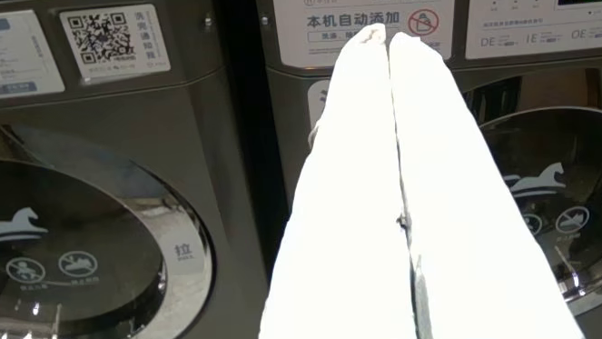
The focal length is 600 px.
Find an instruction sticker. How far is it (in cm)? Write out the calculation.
Pixel: (326, 12)
Edge pixels: (277, 25), (453, 18)
Size in the image = √((453 - 277)² + (25 - 18)²) = 176 px
Real size ≈ 19.0 cm
Distance from the camera = focal length · real size / size in the image = 600 · 19.0 / 176 = 64.8 cm
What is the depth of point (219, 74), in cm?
71.3
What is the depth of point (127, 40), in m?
0.647
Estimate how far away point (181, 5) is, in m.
0.639
